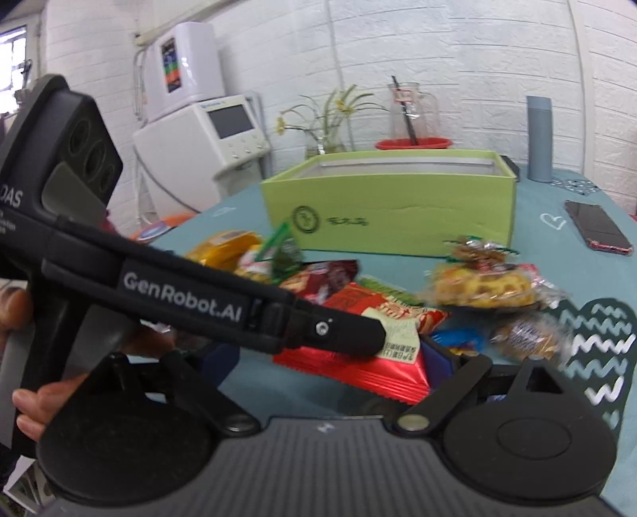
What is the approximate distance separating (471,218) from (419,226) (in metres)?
0.05

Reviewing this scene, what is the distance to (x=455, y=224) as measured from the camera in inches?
10.82

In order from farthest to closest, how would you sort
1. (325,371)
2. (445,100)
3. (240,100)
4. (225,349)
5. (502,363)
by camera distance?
(240,100), (445,100), (502,363), (325,371), (225,349)

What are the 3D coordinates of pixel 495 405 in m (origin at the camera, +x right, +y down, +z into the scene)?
(0.039, 0.033, 0.055)

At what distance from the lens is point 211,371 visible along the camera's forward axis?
0.10 meters

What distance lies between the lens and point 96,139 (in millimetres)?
103

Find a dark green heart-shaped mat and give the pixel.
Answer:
(596, 350)

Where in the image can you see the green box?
(397,207)

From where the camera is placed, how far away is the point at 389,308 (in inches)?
5.39

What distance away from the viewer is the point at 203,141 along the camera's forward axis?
0.74 m

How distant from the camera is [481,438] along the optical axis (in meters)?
0.05

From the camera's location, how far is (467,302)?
0.580 feet

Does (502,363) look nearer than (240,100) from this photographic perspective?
Yes

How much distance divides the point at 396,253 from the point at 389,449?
28.3 centimetres

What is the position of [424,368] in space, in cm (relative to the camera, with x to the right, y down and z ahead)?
(3.9, 4.3, 11.1)

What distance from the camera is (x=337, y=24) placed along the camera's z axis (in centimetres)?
63.0

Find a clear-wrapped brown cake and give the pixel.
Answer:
(525, 334)

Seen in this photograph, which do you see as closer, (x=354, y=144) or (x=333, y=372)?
(x=333, y=372)

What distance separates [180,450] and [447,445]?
0.05 m

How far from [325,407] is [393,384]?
8.2 centimetres
